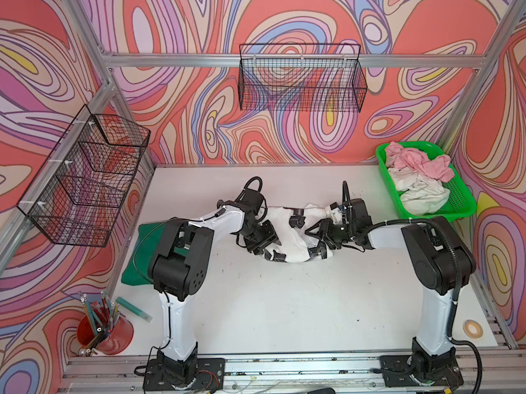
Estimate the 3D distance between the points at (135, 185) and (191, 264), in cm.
77.9
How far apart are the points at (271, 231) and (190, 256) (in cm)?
37.9
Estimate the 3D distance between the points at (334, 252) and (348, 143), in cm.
48.8
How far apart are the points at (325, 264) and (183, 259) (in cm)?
52.5
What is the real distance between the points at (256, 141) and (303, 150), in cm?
20.2
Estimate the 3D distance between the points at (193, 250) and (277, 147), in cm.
76.6
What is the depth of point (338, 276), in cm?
92.9
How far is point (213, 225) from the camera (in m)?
0.602
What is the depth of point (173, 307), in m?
0.563
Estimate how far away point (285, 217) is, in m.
1.043
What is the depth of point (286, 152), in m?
1.244
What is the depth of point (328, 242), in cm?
92.3
